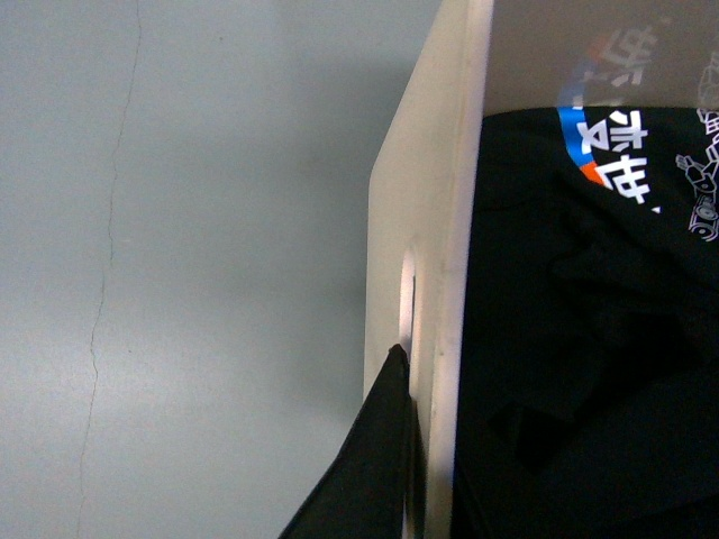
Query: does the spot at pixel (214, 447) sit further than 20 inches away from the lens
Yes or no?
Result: No.
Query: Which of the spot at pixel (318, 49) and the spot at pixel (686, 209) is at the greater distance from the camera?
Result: spot at pixel (318, 49)
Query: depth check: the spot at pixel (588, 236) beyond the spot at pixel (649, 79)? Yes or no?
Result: Yes.
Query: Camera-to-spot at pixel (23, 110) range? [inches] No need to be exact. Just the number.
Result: 12
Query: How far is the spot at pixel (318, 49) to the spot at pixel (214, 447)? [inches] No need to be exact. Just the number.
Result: 12
